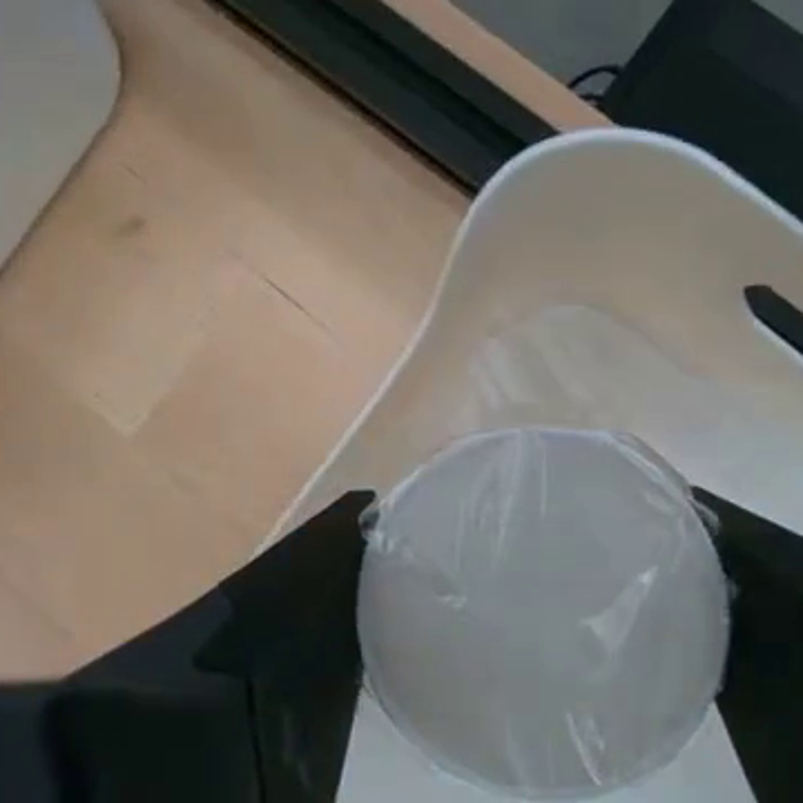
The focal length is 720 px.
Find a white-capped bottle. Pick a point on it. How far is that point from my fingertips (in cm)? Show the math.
Where the fingertips would meet: pixel (535, 521), depth ≈ 10.9 cm
White-capped bottle: pixel (545, 603), depth ≈ 7.9 cm
Ahead = object depth − fingertip depth = 7.9 − 10.9 = -3.0 cm
Right of the fingertips ≈ -0.2 cm
Down from the fingertips ≈ 0.4 cm
Total distance = √(ahead² + right² + down²) = √((-3.0)² + (-0.2)² + 0.4²) = 3.0 cm
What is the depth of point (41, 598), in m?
0.180
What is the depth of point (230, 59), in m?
0.182
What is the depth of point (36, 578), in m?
0.180
